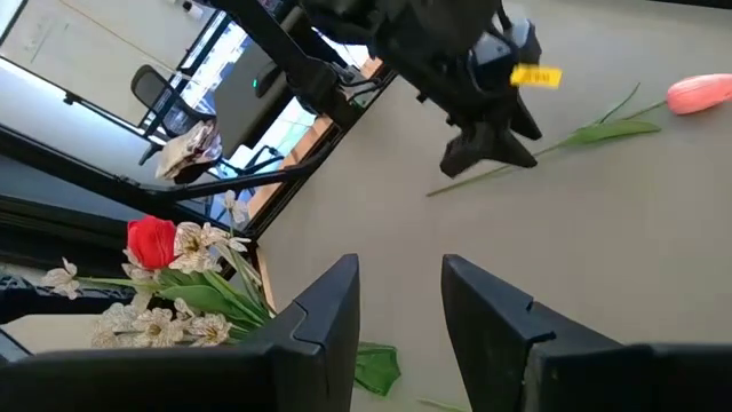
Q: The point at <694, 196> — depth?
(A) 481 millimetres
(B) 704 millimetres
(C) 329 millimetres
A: C
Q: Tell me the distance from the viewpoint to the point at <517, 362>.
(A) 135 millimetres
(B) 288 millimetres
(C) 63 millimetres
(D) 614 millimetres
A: C
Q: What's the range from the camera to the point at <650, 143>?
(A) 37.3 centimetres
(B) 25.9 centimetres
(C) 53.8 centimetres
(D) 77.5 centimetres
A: A
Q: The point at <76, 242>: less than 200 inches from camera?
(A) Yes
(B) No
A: A
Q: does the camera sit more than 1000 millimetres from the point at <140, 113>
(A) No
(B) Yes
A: B
